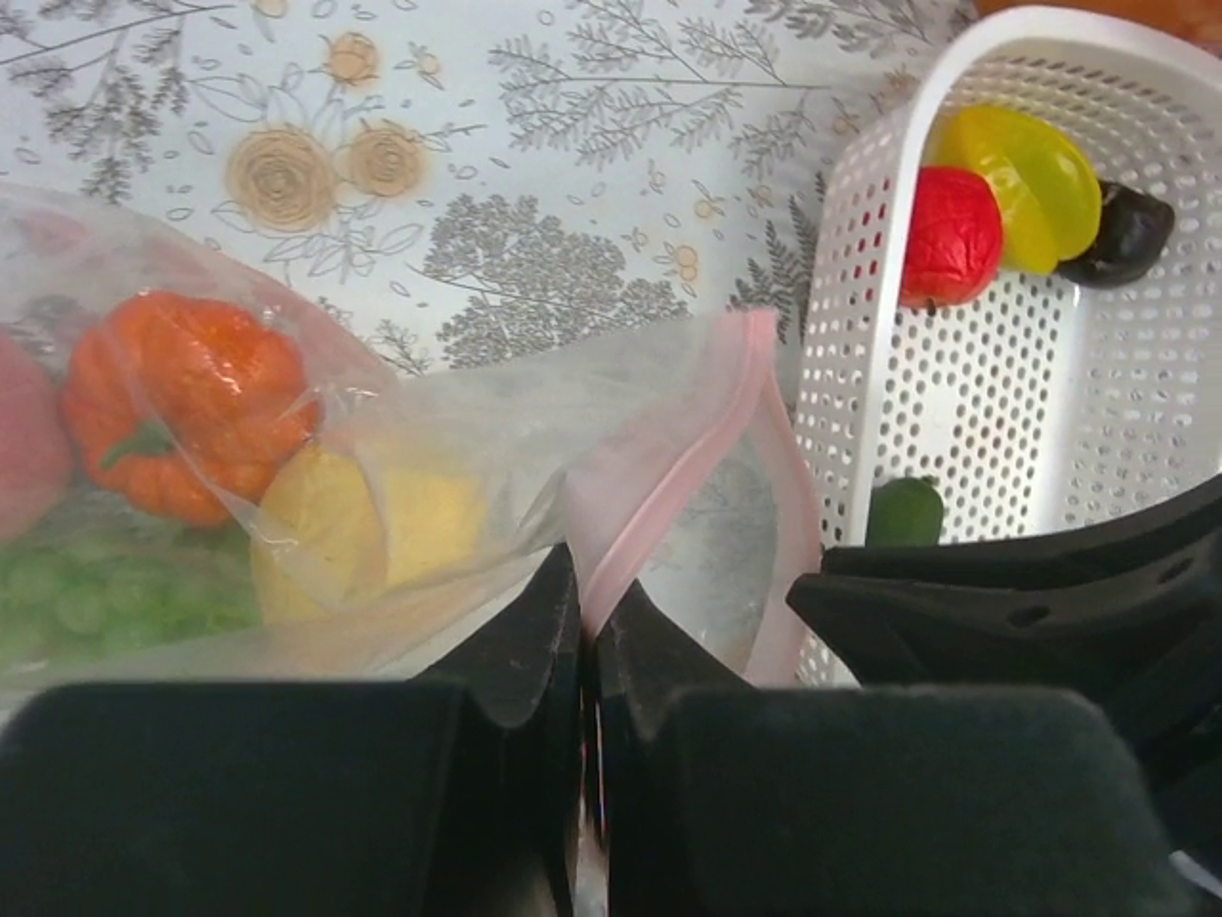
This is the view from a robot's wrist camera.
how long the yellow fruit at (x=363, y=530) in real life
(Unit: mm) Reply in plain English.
89 mm end to end.
